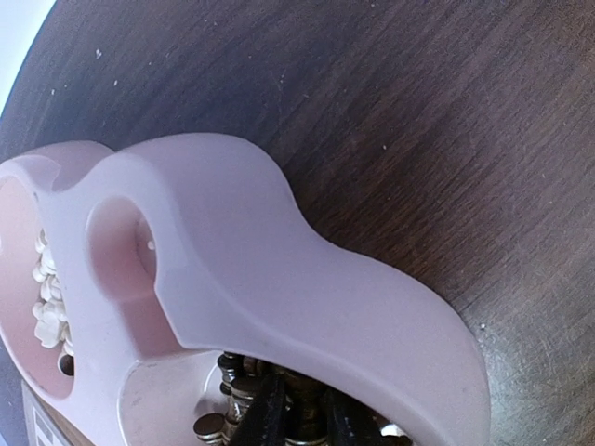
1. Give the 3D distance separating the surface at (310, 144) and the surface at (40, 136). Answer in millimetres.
214
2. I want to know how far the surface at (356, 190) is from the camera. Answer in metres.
0.112
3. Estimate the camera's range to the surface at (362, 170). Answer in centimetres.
11.1
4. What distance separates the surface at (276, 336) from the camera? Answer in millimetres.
69
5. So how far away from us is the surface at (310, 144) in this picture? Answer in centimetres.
11.6
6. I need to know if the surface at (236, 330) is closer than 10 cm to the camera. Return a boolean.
True
